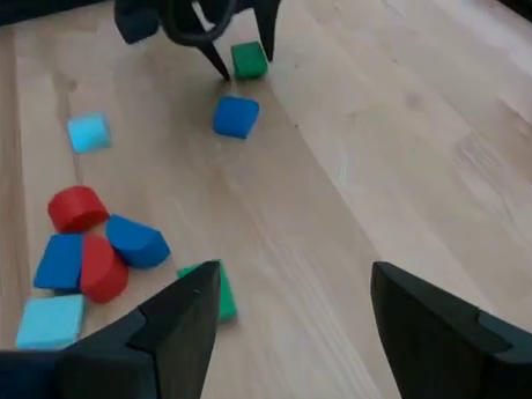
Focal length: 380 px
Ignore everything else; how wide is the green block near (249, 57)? About 0.030 meters, judging by the image.
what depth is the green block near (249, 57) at 0.360 meters.
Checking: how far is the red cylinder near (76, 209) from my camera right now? 0.273 meters or so.
